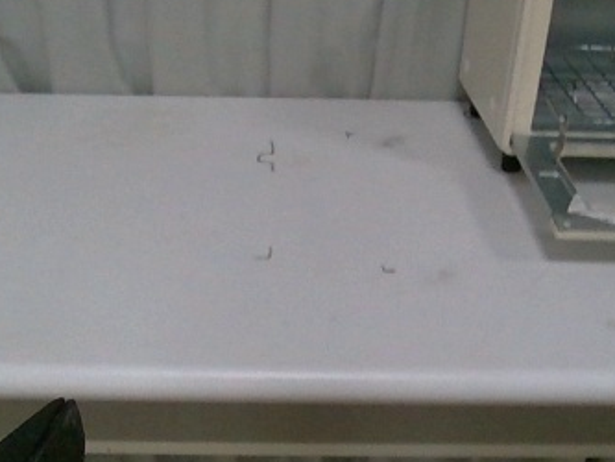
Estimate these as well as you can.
Prompt: Does pixel (178, 100) appear deeper in the image than pixel (82, 237)? True or false?
Response: true

Prompt: Estimate the distance from the camera to pixel (128, 357). Reply in plain English.
Response: About 0.46 m from the camera.

Prompt: What is the distance between the camera and pixel (274, 320)? Reply in plain English.
Response: Roughly 0.49 m from the viewpoint.

Prompt: For this photo, is pixel (143, 135) or pixel (364, 364) closer to the camera? Reply in plain English.
Response: Should be pixel (364, 364).

Prompt: What's the spatial distance between pixel (497, 56) and pixel (178, 100)? Reply in plain English.
Response: roughly 0.36 m

